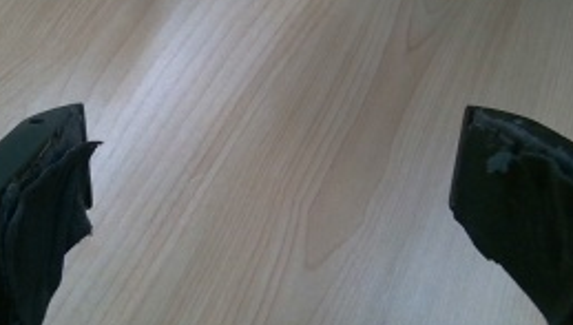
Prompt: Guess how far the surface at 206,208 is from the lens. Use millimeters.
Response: 192

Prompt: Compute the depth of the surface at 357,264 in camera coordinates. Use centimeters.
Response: 20.4

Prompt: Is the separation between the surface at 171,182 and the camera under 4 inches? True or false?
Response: False.

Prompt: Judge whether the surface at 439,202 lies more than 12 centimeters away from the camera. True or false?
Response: True.

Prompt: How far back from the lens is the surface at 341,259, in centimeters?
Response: 20.3

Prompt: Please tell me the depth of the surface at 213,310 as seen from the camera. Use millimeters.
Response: 180

